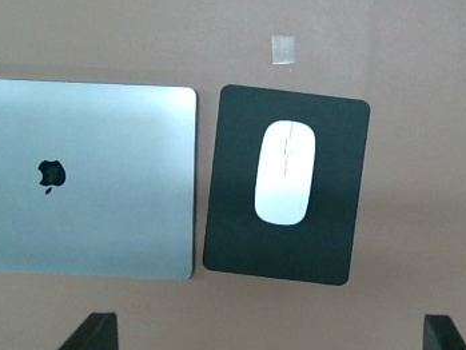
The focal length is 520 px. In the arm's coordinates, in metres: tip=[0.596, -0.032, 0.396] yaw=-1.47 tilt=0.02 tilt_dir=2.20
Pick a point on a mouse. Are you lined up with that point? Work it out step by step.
Mouse: at (287, 152)
Going straight down, the gripper lands at: (300, 153)
Gap right in the image ≈ -0.014 m
Gap up in the image ≈ 0.000 m
Image right, in the arm's axes = (cos(yaw), sin(yaw)) = (cos(-1.47), sin(-1.47)) = (0.101, -0.995)
Image up, in the arm's axes = (-sin(yaw), cos(yaw)) = (0.995, 0.101)
Move = gap right × image right + gap up × image up = -0.014 × (0.101, -0.995) + 0.000 × (0.995, 0.101) = (-0.001, 0.014) m
New position = tip + move = (0.596, -0.032) + (-0.001, 0.014) = (0.595, -0.018) m
Distance to move = √((-0.001)² + 0.014²) = 0.014 m
Lined up (within 0.02 m)? 0.014 < 0.02, so yes
